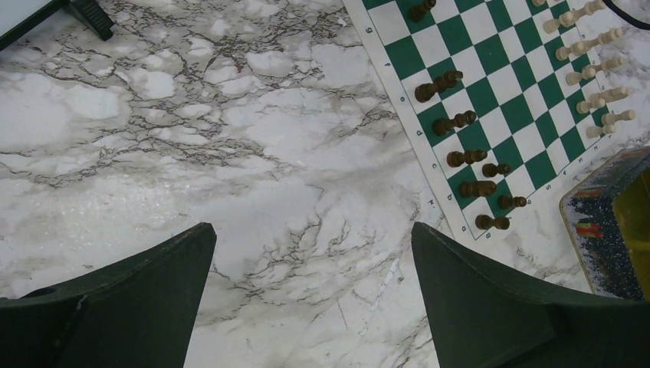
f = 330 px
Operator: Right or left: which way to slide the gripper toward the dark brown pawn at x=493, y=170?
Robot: Right.
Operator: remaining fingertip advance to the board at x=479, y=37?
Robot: About 28.5 cm.
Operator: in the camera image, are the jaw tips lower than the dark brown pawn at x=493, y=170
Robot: Yep.
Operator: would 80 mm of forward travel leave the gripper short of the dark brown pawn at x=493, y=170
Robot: Yep.
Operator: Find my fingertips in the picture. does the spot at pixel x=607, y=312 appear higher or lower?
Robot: Lower.
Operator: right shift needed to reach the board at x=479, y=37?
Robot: Yep.
